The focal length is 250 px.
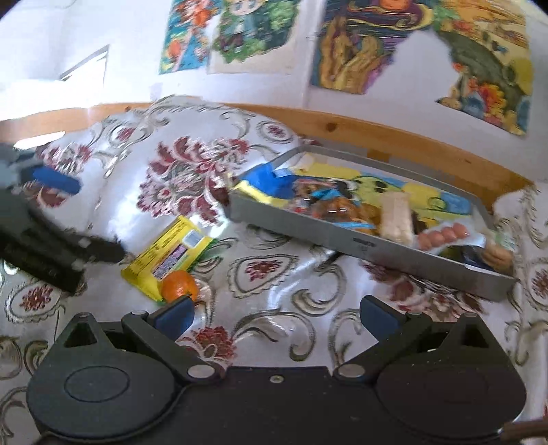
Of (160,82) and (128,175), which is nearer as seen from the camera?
(128,175)

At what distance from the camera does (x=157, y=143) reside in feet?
1.14

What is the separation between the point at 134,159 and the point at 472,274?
1.426 feet

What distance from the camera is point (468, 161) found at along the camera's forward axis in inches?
14.59

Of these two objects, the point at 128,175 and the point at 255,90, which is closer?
the point at 128,175

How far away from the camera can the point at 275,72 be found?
540 mm

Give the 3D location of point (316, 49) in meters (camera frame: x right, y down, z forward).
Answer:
(0.091, -0.433, 0.476)

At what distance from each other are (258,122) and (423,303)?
391 millimetres

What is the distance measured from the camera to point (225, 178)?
0.35 m

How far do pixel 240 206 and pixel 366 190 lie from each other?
0.711ft

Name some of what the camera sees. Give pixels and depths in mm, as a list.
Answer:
- bar (168, 255): 257 mm
- tray (343, 236): 256 mm

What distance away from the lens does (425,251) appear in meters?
0.23

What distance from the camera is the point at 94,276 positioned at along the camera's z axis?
0.638 feet

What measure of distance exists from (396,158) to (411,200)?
0.345ft

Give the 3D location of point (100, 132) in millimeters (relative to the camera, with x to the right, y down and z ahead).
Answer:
(-313, -183, 348)

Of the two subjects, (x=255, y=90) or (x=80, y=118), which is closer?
(x=80, y=118)

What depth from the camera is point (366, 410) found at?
0.130 ft

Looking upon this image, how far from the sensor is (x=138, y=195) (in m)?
0.29
